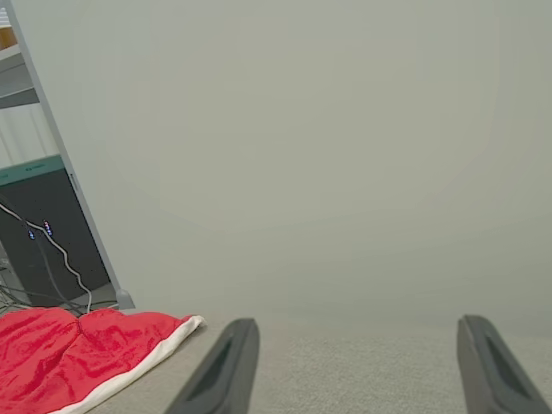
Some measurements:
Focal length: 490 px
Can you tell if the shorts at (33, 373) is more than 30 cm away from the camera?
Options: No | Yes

Yes

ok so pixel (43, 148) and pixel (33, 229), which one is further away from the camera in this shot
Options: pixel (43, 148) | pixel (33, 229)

pixel (43, 148)

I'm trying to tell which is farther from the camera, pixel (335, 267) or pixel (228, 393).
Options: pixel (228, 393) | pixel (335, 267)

pixel (335, 267)

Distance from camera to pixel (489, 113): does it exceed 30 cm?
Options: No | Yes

Yes

